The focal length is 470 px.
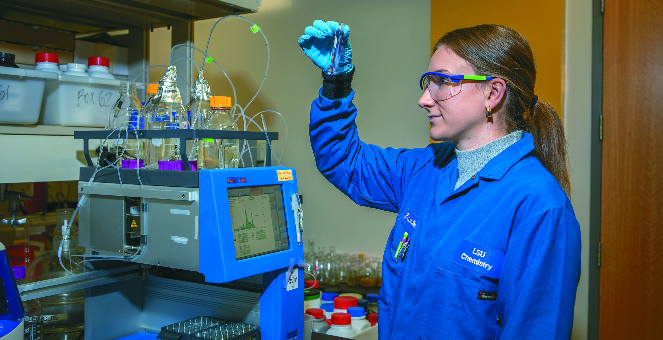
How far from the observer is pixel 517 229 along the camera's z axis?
3.22ft

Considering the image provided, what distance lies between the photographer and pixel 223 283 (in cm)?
141

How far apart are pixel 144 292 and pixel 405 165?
975mm

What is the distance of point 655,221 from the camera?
240 centimetres

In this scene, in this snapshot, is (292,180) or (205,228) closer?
(205,228)

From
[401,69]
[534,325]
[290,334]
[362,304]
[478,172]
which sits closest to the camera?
[534,325]

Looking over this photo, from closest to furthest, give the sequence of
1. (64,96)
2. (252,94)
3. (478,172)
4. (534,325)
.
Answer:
(534,325)
(478,172)
(64,96)
(252,94)

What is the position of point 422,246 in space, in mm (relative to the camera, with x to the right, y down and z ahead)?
(217, 184, 1123)

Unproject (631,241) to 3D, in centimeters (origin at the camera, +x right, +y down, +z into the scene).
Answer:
(157, 37, 245)

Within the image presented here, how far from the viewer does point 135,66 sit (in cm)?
209

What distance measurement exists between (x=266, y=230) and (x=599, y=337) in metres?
2.17

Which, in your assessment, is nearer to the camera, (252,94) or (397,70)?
(397,70)

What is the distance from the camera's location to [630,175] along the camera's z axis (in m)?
2.45

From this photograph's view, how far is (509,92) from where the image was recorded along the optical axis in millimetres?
1164

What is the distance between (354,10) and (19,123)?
2342mm

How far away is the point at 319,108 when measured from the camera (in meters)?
1.32

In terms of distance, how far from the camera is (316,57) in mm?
1304

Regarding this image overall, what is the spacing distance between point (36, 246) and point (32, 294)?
74 centimetres

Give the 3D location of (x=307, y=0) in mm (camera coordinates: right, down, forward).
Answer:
(-180, -1272, 3531)

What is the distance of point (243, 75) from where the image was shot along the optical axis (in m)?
4.05

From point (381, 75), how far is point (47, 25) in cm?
200

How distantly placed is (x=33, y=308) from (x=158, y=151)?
1.99ft

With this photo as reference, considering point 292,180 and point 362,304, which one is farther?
point 362,304
